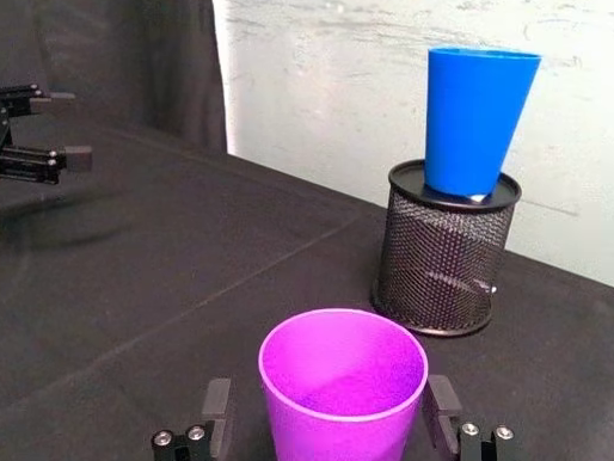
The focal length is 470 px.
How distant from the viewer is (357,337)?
0.21m

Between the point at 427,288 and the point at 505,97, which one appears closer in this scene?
the point at 505,97

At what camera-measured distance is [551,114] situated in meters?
0.62

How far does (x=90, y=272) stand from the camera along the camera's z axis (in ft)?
1.22

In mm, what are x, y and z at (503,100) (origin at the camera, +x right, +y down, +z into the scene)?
(107, -71, 261)

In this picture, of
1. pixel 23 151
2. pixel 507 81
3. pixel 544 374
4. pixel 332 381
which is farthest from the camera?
pixel 23 151

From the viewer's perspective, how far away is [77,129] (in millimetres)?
739

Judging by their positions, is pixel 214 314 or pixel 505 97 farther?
pixel 214 314

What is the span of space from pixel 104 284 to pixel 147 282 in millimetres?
32

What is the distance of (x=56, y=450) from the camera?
22.4cm

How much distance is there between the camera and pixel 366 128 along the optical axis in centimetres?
82.8

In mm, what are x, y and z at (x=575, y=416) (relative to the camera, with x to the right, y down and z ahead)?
(150, 104, 262)

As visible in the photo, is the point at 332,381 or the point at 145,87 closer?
the point at 332,381

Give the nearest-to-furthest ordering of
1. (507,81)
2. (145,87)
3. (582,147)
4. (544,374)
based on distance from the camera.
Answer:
(507,81) < (544,374) < (582,147) < (145,87)

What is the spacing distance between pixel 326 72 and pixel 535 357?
662 mm

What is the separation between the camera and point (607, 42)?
55.5 centimetres

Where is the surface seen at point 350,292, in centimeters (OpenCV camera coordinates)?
(3.3, 4.8, 36.3)

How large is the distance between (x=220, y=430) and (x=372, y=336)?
8.7cm

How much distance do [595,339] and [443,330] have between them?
0.350 feet

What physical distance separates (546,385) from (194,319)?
0.23 metres

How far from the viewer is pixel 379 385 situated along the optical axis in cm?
21.0

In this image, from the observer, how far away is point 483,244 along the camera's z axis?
11.43 inches

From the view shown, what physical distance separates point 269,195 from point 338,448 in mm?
395
